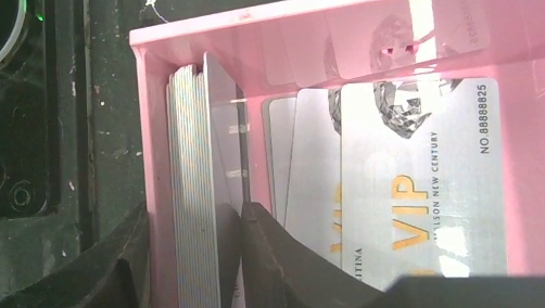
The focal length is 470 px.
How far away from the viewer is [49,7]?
0.220m

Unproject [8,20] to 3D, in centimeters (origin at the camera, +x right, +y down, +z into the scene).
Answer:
(-11.9, -6.1, 19.6)

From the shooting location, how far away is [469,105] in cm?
17.5

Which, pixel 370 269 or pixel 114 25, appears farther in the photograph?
pixel 114 25

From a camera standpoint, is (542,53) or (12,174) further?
(12,174)

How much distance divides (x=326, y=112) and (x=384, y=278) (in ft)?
0.209

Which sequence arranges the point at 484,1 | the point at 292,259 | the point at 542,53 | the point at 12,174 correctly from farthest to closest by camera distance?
the point at 12,174 > the point at 542,53 > the point at 484,1 > the point at 292,259

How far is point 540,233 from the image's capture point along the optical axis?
171mm

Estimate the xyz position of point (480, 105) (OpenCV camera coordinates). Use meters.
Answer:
(0.071, -0.017, 0.175)

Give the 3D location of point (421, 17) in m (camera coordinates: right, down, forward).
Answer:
(0.039, -0.036, 0.132)

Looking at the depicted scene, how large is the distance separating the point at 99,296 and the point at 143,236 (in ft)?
0.120

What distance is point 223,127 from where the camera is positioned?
14.5 centimetres

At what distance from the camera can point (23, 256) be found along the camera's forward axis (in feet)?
0.687

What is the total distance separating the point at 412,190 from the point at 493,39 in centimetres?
5.6

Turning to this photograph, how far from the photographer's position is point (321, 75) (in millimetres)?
170

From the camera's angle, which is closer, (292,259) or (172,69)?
(292,259)

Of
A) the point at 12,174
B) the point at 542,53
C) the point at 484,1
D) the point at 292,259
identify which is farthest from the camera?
the point at 12,174

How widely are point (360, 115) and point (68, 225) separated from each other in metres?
0.138

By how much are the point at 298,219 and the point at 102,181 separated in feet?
0.316

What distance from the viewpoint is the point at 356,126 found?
0.180 m

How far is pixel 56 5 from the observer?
0.220 metres

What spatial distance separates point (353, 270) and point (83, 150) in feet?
0.435

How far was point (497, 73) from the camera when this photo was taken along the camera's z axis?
0.576ft
